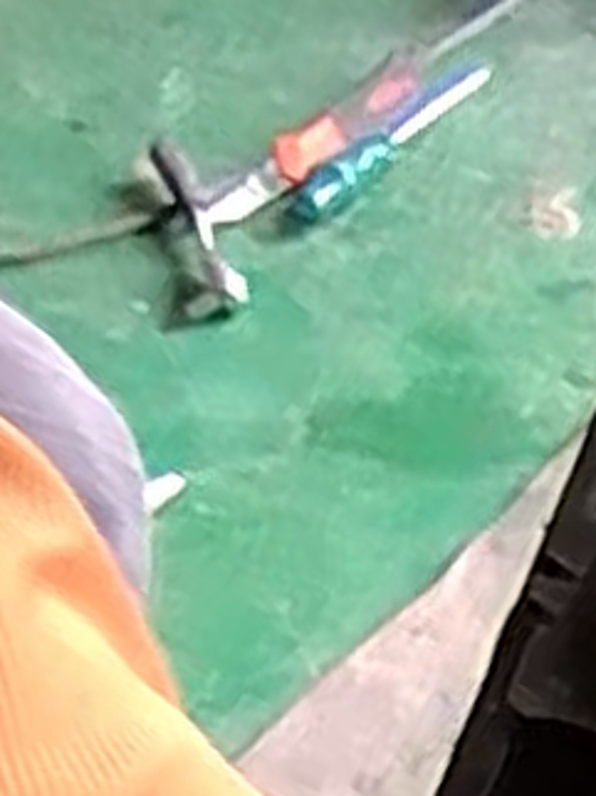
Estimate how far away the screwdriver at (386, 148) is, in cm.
108.3
